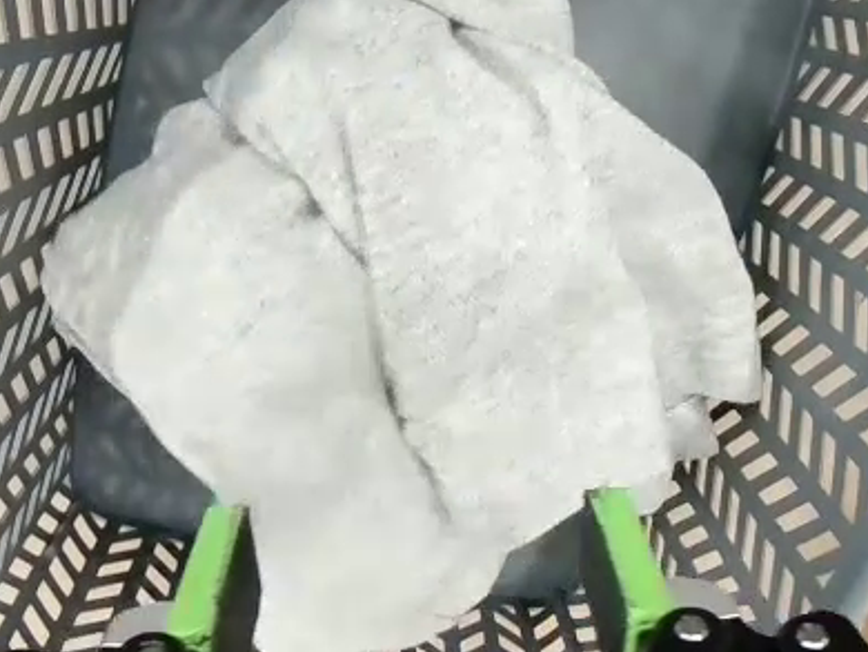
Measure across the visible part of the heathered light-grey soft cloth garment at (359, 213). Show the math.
Actual size ≈ 13.1 cm
Edges: (251, 39), (551, 523)
Size in the image = sqrt((551 - 251)^2 + (523 - 39)^2) = 569 px
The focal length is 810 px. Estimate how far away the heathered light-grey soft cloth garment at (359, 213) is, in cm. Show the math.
Distance = focal length * actual size / size in the image = 810 * 13.1 / 569 = 18.6 cm
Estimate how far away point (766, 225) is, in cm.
23.7
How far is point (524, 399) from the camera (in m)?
0.177
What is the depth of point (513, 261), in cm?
17.1
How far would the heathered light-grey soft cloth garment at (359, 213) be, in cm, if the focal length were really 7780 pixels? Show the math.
Distance = focal length * actual size / size in the image = 7780 * 13.1 / 569 = 179.1 cm
